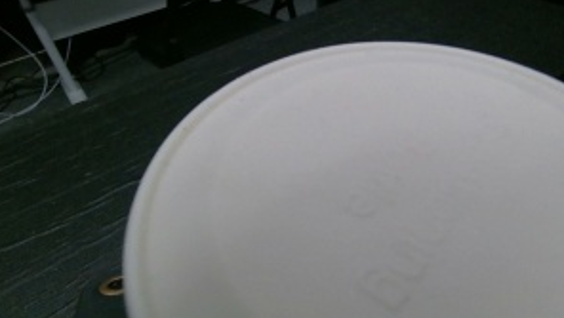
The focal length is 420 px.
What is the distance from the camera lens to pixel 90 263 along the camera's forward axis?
193mm

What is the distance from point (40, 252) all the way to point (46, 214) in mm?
25

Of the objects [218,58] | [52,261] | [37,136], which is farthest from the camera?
[218,58]

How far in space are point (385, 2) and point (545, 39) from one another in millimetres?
137

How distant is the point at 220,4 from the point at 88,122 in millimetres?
1282

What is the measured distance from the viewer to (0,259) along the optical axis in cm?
20.2

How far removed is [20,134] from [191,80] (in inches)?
4.31

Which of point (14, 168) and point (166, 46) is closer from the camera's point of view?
point (14, 168)

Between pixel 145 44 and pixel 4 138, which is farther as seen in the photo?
pixel 145 44

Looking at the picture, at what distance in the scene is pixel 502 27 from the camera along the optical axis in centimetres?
31.3

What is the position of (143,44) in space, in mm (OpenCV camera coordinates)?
(-416, -347, 1344)

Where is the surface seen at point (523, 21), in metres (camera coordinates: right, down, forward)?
(0.192, -0.110, 0.316)

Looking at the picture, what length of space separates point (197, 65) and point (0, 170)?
0.454 ft

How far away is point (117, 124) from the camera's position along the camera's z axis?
27.3 centimetres

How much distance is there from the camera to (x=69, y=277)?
189mm

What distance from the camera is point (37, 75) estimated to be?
2076 millimetres

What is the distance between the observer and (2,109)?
192.7 centimetres

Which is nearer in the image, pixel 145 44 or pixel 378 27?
pixel 378 27

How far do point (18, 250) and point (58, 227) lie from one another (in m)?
0.019

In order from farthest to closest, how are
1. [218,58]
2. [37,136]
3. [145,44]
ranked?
[145,44]
[218,58]
[37,136]

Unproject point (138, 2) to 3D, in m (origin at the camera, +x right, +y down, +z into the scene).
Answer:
(-0.609, -0.668, 1.903)

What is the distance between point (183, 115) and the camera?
272 millimetres

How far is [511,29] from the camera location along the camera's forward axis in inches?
12.20
